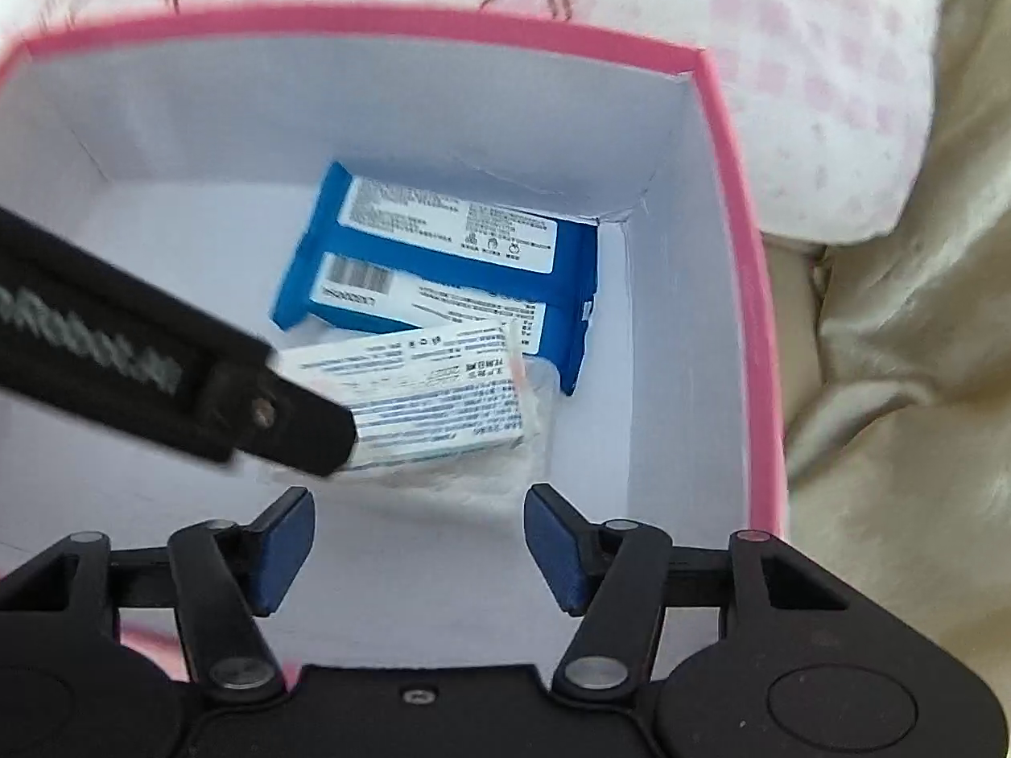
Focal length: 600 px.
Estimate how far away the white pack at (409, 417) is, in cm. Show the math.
Real size: about 4.1 cm
Edge pixels: (397, 333), (417, 464)
Size in the image = sqrt((417 - 397)^2 + (464 - 333)^2) = 133 px
Distance = focal length * real size / size in the image = 600 * 4.1 / 133 = 18.5 cm
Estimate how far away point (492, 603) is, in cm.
20.3
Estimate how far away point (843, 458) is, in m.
0.41
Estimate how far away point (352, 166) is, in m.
0.26
